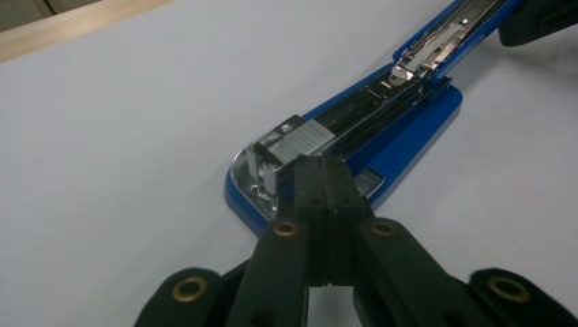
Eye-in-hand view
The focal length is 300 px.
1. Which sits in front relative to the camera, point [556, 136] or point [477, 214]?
point [477, 214]
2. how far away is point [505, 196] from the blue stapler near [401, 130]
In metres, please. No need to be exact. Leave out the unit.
0.06
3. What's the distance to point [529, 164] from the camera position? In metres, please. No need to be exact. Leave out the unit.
0.15
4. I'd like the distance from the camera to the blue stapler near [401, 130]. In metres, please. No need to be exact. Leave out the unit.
0.14
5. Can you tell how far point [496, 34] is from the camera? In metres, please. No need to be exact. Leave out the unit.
0.22
